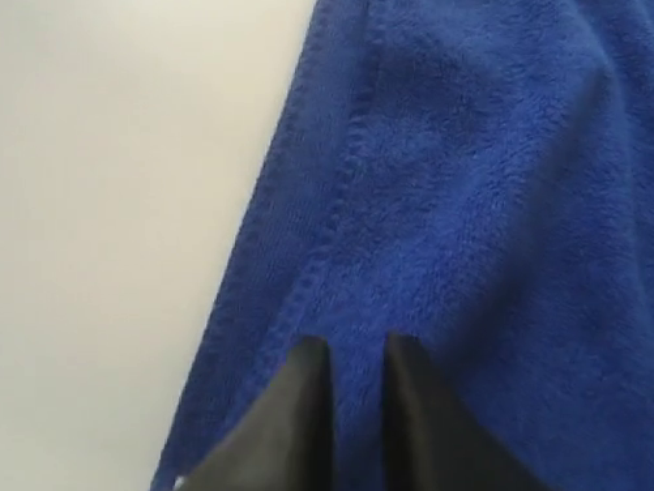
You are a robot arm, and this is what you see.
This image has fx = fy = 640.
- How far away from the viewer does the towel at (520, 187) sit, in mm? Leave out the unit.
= 192
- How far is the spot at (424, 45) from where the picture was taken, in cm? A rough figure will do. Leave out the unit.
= 20
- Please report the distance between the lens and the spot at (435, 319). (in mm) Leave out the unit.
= 181
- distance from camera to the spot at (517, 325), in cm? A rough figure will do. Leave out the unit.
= 19
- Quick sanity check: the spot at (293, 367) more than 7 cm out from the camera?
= Yes.
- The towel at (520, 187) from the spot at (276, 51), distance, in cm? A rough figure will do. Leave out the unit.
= 9
